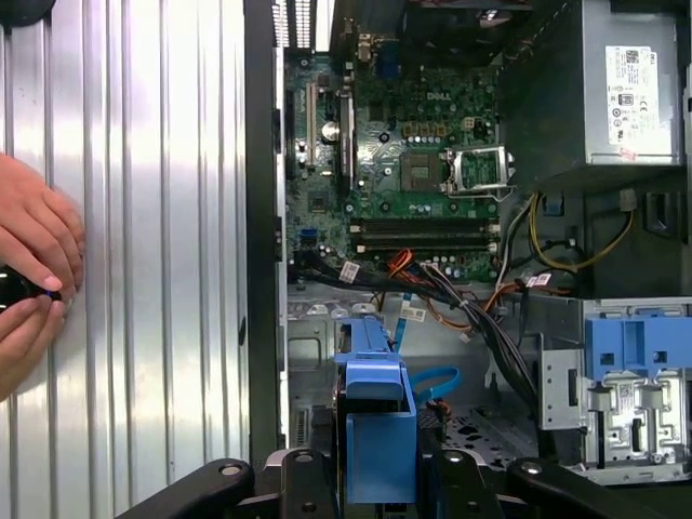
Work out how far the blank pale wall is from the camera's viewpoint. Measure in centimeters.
There isn't a blank pale wall in this view.
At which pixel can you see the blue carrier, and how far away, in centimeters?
<373, 425>, 12.6 centimetres
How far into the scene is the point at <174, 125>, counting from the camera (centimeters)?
46.0 centimetres.
